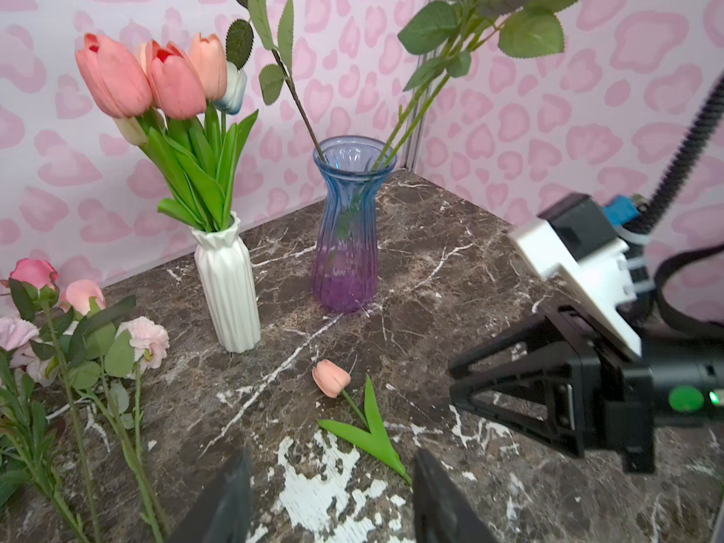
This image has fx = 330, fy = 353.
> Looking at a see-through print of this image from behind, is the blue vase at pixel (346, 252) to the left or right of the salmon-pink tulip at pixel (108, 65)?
left
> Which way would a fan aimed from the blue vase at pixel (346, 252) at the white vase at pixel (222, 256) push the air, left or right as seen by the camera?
left
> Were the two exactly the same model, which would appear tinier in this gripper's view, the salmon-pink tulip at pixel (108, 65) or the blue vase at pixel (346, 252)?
the blue vase
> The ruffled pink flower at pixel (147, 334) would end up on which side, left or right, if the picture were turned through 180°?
right
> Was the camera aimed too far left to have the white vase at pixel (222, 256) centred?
no
